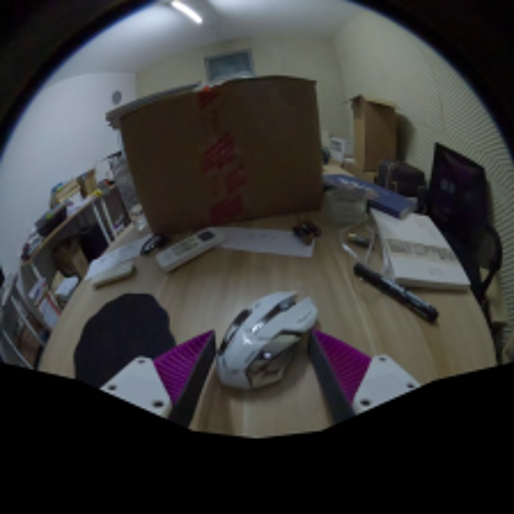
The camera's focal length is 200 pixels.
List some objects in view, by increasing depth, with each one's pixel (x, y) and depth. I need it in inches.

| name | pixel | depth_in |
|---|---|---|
| white computer mouse | [258, 347] | 5.8 |
| black marker pen | [409, 299] | 7.7 |
| black mouse pad | [129, 326] | 9.2 |
| white remote control | [120, 271] | 13.1 |
| cardboard box | [248, 148] | 13.7 |
| white paper sheet | [287, 244] | 13.9 |
| white remote control | [203, 242] | 14.3 |
| blue book | [391, 203] | 15.4 |
| white paper sheet | [129, 251] | 16.6 |
| cardboard box | [375, 120] | 51.6 |
| cardboard box | [352, 168] | 75.8 |

